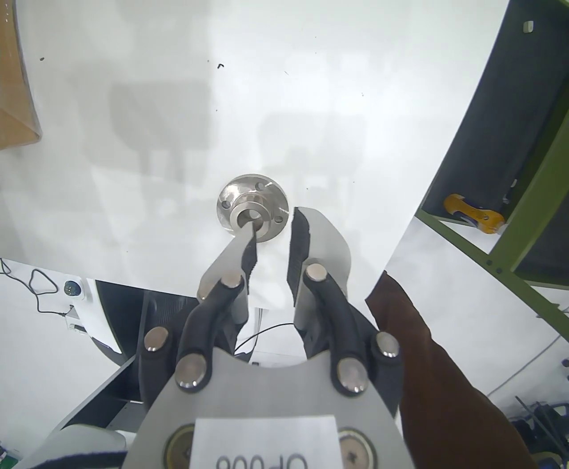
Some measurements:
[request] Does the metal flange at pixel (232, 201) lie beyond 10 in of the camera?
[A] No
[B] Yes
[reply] A
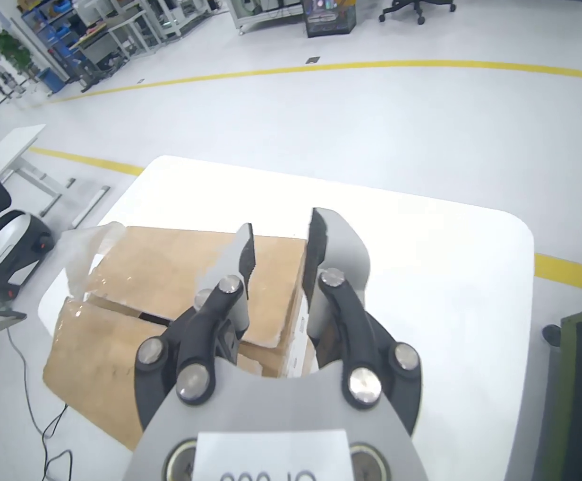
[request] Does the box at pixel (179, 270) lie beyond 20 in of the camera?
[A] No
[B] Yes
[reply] A
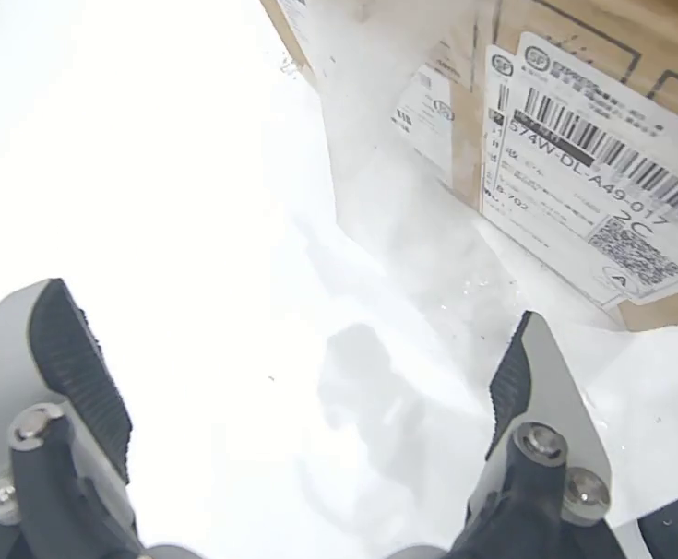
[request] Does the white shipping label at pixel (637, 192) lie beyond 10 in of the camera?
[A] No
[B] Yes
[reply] A
